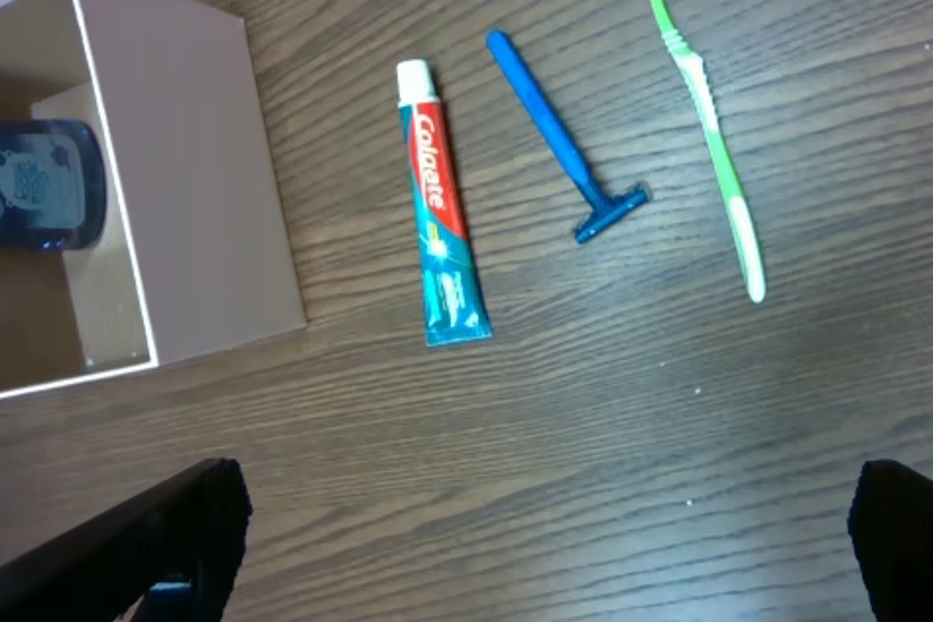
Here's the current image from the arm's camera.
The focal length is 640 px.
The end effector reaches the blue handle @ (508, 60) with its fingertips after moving 1.7 cm to the left, 3.2 cm up and 25.7 cm forward.
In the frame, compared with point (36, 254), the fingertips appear lower.
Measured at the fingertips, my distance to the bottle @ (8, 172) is 40.3 cm.
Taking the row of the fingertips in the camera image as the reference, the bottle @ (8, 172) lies above it.
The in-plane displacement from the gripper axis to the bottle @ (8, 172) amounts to 29.9 cm to the left and 2.8 cm down.
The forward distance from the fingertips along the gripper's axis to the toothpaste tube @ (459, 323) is 21.8 cm.
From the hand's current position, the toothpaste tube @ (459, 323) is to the left.
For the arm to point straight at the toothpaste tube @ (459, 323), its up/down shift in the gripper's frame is 9.5 cm down.
